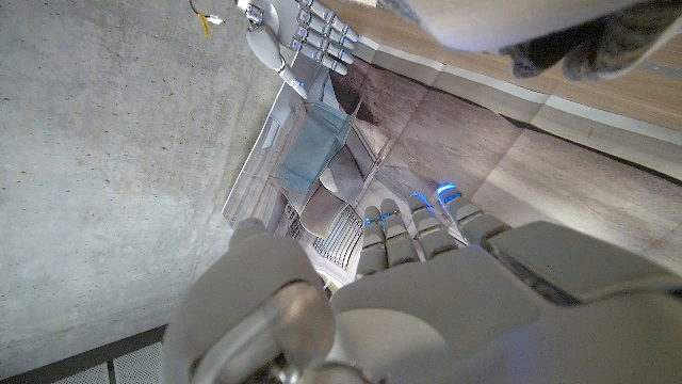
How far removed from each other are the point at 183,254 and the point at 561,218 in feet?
4.558

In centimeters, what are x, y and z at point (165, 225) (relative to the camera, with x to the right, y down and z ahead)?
(-75.7, 8.5, 101.4)

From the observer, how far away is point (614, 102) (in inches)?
13.06

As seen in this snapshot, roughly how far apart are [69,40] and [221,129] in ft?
1.353

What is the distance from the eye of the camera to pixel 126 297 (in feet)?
3.577

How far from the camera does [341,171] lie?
29.06 inches

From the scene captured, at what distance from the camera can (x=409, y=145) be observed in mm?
584

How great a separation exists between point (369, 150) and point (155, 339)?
4.811 ft

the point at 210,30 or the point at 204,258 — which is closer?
the point at 210,30

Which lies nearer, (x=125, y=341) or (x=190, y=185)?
(x=190, y=185)

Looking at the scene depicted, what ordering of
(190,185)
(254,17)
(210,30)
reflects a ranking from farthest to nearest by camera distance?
(190,185) > (210,30) > (254,17)

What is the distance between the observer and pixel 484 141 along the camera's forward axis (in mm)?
477

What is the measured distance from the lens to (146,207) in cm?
92.2

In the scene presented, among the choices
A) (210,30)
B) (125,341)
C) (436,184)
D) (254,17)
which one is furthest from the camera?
(125,341)

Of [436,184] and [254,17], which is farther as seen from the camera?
[436,184]

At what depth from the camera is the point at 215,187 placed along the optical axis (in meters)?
1.057

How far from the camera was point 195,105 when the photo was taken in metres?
0.831

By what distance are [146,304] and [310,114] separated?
1.189 meters

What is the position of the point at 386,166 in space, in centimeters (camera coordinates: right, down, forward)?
(11.6, -8.9, 62.1)

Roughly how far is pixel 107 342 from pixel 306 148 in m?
1.322

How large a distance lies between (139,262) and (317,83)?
1037 millimetres

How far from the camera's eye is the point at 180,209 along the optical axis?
1.016 metres

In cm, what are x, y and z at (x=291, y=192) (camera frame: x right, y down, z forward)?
(-20.2, -4.2, 94.0)
